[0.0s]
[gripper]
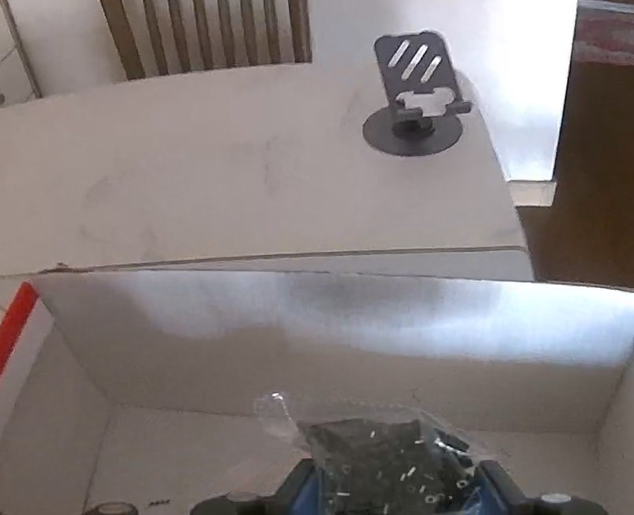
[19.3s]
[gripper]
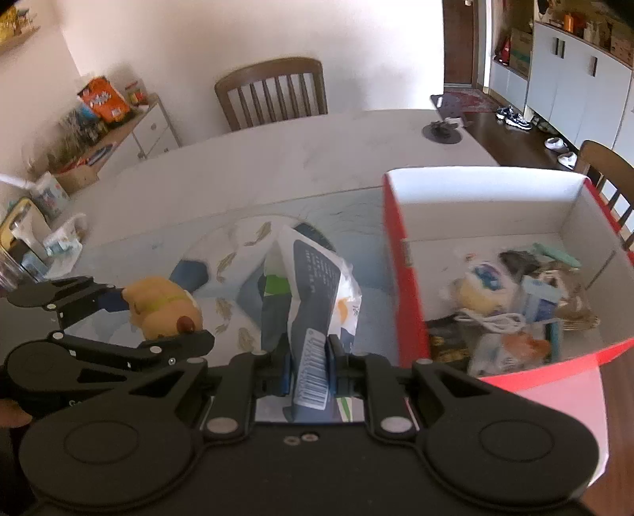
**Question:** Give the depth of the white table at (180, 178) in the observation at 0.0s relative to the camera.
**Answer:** ~19.0 inches.

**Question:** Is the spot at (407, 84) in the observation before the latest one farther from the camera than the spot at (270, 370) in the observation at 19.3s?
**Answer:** Yes.

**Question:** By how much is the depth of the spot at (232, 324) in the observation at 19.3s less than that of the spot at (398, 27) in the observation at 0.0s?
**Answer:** 34.4 inches.

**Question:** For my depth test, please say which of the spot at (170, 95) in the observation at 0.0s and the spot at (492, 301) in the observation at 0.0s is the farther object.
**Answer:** The spot at (170, 95) in the observation at 0.0s.

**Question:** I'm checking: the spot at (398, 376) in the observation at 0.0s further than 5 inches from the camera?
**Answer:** Yes.

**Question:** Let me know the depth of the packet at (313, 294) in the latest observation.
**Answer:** ~4.9 inches.

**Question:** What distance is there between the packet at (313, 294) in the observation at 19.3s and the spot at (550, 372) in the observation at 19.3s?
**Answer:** ~7.6 inches.

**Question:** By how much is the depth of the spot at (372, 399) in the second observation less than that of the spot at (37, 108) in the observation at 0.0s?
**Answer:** 22.8 inches.

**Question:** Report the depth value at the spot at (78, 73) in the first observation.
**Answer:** ~52.9 inches.

